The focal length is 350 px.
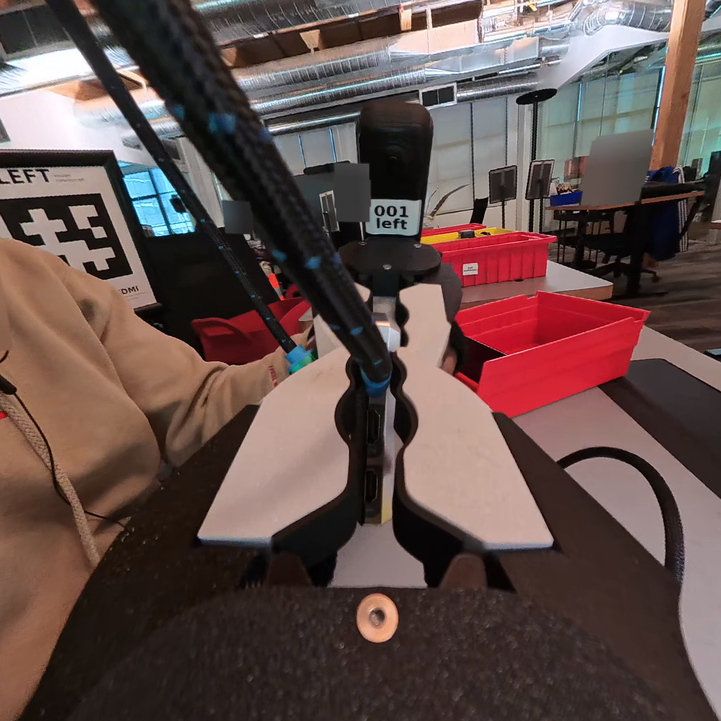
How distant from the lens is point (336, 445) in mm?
83

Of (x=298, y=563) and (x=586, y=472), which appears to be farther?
(x=586, y=472)

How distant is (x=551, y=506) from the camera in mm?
67

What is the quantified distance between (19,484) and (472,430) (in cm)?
35.2

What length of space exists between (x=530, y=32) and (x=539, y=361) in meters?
6.187

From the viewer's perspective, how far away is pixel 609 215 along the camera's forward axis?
3124 mm

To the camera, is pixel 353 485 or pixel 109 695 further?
pixel 353 485

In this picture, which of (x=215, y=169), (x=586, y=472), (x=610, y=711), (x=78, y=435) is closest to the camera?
(x=610, y=711)

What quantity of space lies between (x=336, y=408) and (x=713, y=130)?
7.148 meters

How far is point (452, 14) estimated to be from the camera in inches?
180.79

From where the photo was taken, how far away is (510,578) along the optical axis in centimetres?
5.6

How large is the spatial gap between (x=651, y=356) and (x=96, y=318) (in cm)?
78.5

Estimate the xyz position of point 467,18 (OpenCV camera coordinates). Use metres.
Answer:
(1.427, -4.435, 4.674)

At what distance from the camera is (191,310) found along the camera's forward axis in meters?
1.132

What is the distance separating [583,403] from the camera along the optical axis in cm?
47.7

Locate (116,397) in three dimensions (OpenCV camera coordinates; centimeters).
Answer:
(-23.4, 3.8, 35.3)

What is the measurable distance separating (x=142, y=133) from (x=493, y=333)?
0.591 metres

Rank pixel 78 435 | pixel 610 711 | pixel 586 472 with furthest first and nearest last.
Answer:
pixel 586 472
pixel 78 435
pixel 610 711

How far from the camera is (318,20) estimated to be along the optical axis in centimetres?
318.3

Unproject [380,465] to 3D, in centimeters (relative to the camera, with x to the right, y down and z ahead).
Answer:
(0.8, 3.8, 12.1)

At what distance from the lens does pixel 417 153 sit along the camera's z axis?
0.689ft

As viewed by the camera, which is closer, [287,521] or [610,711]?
[610,711]

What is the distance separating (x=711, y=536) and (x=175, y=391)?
1.732 feet
